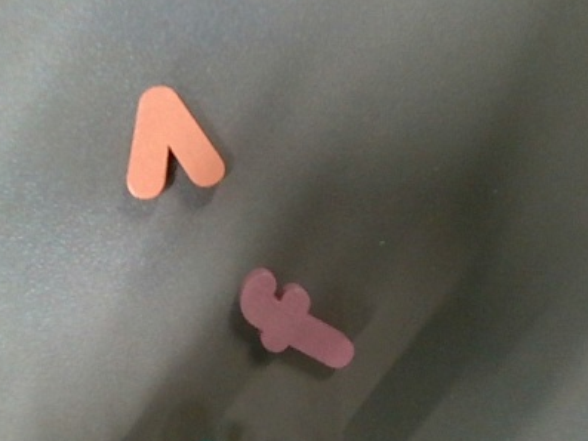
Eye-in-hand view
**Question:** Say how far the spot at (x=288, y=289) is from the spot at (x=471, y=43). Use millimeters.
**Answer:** approx. 77 millimeters

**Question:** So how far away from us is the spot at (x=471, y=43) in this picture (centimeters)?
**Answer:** approx. 15.1 centimeters

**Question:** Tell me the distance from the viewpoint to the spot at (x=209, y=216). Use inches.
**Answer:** approx. 5.6 inches

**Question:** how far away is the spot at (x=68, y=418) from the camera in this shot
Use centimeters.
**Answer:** approx. 14.1 centimeters

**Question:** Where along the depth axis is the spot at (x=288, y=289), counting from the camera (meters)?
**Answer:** approx. 0.143 meters

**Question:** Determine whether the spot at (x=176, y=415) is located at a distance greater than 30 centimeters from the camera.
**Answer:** nope

